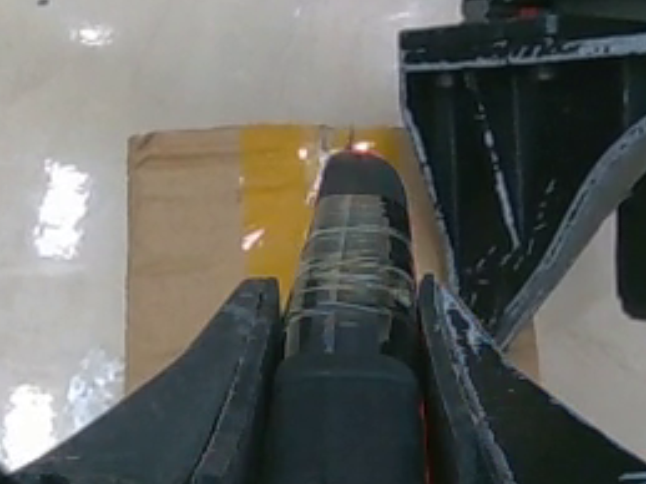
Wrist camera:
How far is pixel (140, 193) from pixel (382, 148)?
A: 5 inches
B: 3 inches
B
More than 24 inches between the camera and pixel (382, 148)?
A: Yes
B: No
B
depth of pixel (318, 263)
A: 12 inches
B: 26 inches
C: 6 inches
C
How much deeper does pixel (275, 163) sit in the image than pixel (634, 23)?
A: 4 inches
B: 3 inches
B
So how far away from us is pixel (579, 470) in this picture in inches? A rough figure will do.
3 inches
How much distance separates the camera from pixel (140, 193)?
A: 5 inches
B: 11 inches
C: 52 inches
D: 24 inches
B
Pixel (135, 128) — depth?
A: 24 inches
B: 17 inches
B
